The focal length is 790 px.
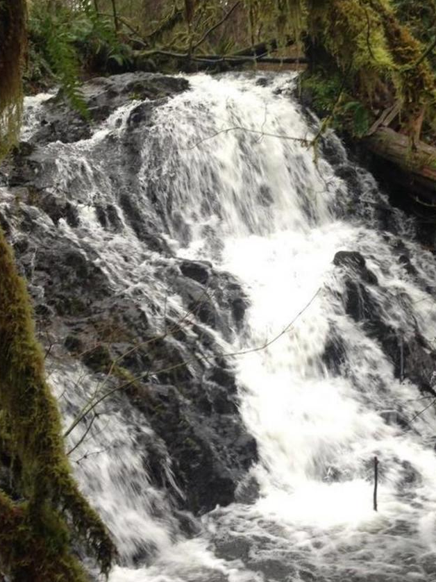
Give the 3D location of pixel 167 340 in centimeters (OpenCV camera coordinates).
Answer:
(-57, 56, 901)

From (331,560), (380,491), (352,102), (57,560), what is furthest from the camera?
(352,102)

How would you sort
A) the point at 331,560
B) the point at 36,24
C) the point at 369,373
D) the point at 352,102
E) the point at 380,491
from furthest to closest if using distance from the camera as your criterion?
1. the point at 352,102
2. the point at 369,373
3. the point at 380,491
4. the point at 331,560
5. the point at 36,24

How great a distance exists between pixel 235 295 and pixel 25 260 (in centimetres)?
269

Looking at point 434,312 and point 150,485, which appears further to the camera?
point 434,312

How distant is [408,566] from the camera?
6.34 meters

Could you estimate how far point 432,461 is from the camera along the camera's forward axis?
8312 millimetres

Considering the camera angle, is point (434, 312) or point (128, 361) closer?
point (128, 361)

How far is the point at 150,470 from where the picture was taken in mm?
7638

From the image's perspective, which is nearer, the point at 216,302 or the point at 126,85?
the point at 216,302

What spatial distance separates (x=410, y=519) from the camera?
7.21 meters

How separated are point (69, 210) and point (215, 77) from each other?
5377 millimetres

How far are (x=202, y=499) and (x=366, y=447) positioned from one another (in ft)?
6.54

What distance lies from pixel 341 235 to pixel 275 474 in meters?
4.98

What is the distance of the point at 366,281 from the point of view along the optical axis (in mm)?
10748

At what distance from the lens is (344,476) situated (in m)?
8.11

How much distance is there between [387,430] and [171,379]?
96.5 inches

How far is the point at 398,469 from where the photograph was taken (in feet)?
26.7

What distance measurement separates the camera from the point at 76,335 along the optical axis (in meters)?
8.79

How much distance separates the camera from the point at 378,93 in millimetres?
13186

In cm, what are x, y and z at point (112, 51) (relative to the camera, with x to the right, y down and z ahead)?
(-45, -102, 334)

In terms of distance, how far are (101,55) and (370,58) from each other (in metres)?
14.0

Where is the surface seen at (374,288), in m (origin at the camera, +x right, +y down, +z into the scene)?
(2.10, -0.04, 10.67)
